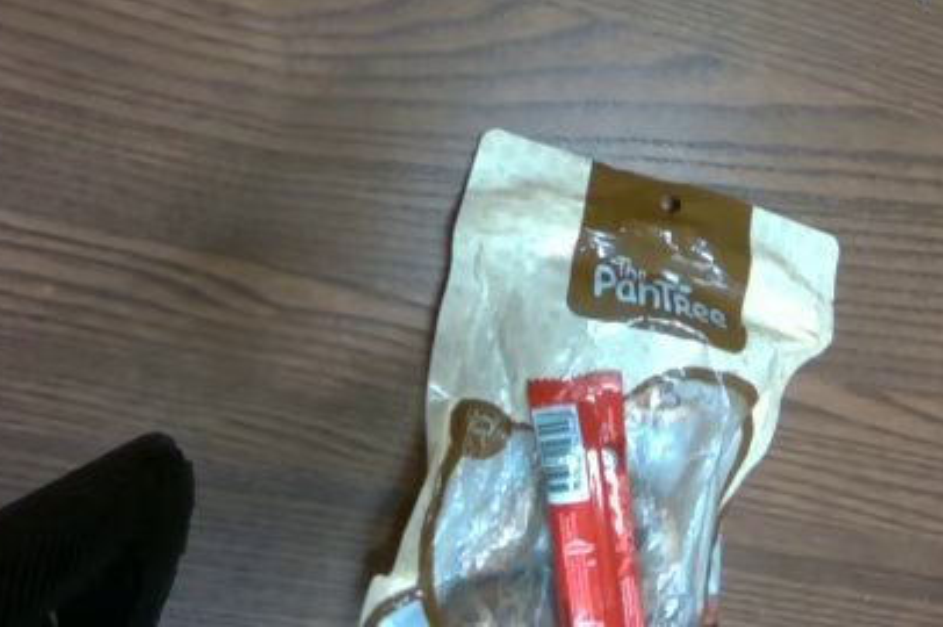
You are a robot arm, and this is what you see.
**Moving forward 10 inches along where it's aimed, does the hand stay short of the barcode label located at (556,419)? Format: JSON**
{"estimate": false}

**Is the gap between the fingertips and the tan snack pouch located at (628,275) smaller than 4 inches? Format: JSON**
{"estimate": false}

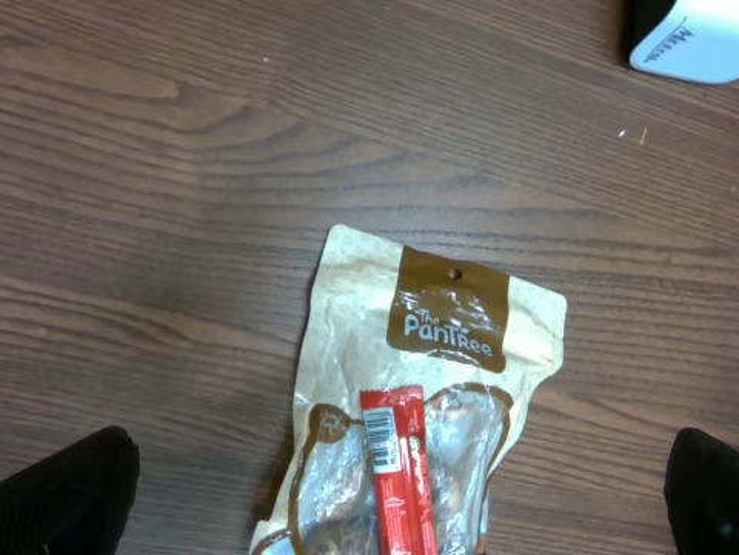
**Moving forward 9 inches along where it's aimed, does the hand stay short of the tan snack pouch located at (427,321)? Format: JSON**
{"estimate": false}

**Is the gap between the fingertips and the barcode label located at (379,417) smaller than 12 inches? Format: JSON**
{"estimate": true}

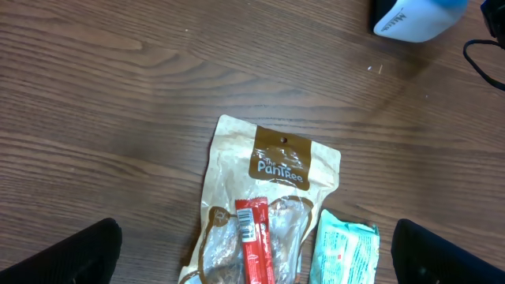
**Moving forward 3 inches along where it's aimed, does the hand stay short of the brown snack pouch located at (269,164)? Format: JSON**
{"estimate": true}

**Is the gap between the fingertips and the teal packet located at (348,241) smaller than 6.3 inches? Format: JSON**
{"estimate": false}

